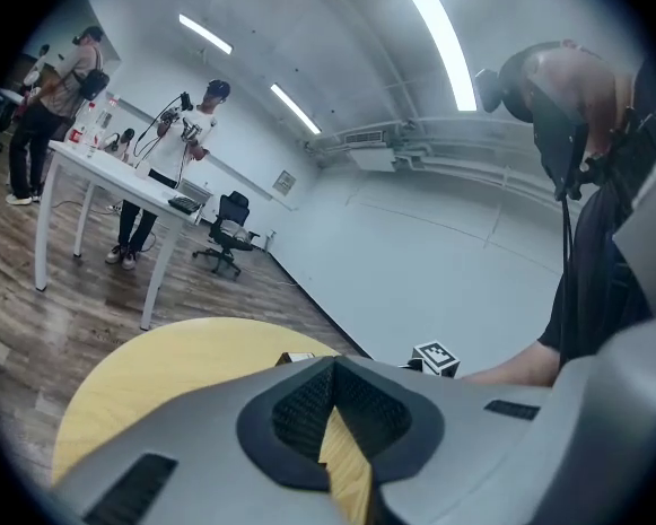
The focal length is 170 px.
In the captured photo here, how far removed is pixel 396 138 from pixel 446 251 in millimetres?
2117

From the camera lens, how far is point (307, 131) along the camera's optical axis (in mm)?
3706

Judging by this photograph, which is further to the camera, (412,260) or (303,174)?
(303,174)

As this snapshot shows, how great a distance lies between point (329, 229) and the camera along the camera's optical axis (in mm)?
3693

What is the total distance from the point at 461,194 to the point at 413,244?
3.785ft

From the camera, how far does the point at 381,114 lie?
8.189ft

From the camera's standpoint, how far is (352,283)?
9.354ft

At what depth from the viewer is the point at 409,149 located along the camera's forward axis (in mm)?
2322

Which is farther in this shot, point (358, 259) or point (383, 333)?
point (358, 259)

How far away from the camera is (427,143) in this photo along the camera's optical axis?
81.91 inches

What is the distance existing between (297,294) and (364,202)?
2.285 m

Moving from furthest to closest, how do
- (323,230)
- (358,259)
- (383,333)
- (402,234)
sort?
1. (323,230)
2. (358,259)
3. (402,234)
4. (383,333)

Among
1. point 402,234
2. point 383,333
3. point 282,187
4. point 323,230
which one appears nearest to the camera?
point 383,333

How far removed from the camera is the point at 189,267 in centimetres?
173.2

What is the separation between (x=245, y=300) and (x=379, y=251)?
2133mm

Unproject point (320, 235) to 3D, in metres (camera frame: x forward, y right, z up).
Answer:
(3.813, -0.180, 0.613)

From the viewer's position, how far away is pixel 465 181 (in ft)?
7.124

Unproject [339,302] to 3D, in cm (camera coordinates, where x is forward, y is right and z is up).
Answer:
(289.2, 19.3, -68.6)

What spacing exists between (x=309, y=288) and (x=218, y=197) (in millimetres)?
3233

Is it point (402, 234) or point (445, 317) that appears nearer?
point (445, 317)

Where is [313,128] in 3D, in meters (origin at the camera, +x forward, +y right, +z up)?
(2.909, -0.317, 2.679)

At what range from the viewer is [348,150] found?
3.384 metres

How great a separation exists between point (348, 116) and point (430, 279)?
3514mm
